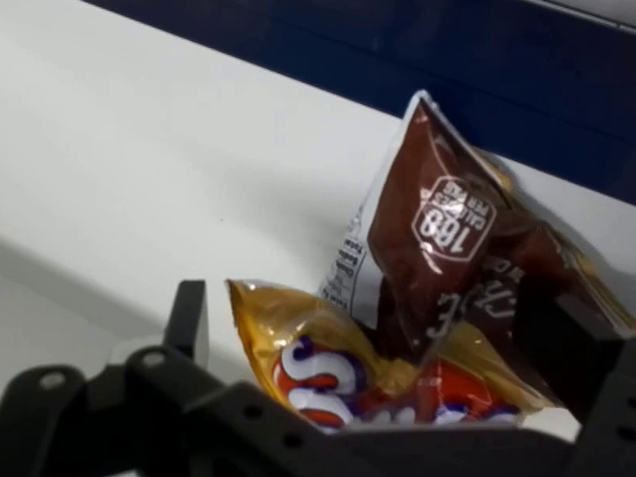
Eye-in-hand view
Operator: Estimate depth: the point at column 295, row 189. Use a full sentence.
Robot: The scene depth at the point at column 295, row 189 is 210 millimeters.
Operator: The packet at column 439, row 233 is how far from the camera? Use a full sentence.
Robot: The scene depth at the packet at column 439, row 233 is 159 millimeters.
Operator: need distance the packet at column 439, row 233 to the shelf at column 97, row 137
Use a full sentence.
Robot: Between the packet at column 439, row 233 and the shelf at column 97, row 137, the distance is 154 millimeters.
Operator: Measure how far the point at column 276, row 75 and the point at column 604, row 126 are from each other. Use a full sentence.
Robot: From the point at column 276, row 75 to the point at column 604, row 126 it is 94 millimeters.
Operator: Quick one: the point at column 445, row 79 or the shelf at column 97, row 137, which is farther out from the camera? Use a full sentence.
Robot: Of the two, the shelf at column 97, row 137 and the point at column 445, row 79, the farther is the shelf at column 97, row 137.
Operator: Distance of the point at column 300, row 275 from the lens? Use a full sentence.
Robot: The z-distance from the camera to the point at column 300, row 275 is 258 millimeters.
Operator: So is the point at column 276, row 75 further from the camera than 80 millimeters, would you say? (Y/N)
Robot: Y
Operator: From where the camera sits, does the point at column 604, row 126 lie nearer than the point at column 16, row 312? (Y/N)
Robot: Y
